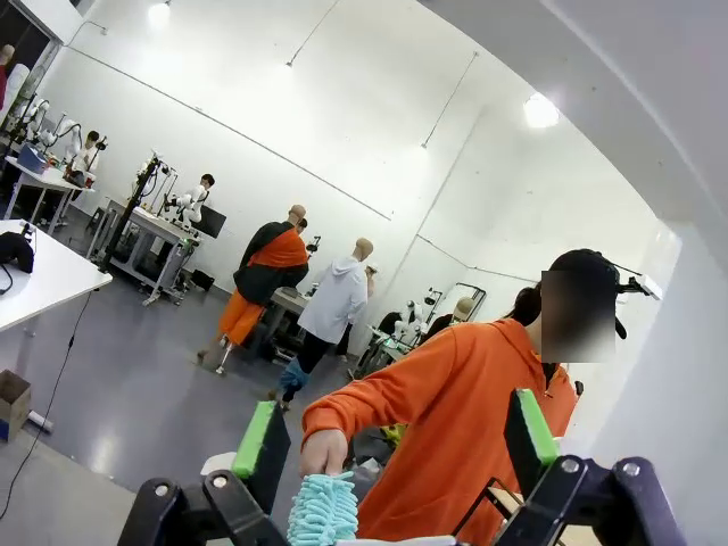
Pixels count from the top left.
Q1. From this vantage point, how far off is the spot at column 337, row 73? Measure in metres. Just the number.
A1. 5.717

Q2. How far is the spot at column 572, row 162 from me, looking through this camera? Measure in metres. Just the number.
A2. 5.182

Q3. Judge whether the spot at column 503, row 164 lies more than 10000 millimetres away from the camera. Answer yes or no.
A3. no

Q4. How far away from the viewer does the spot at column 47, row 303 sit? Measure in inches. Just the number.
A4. 39.3

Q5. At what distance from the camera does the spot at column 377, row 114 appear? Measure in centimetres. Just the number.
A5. 591.7

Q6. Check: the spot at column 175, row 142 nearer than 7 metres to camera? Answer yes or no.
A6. yes

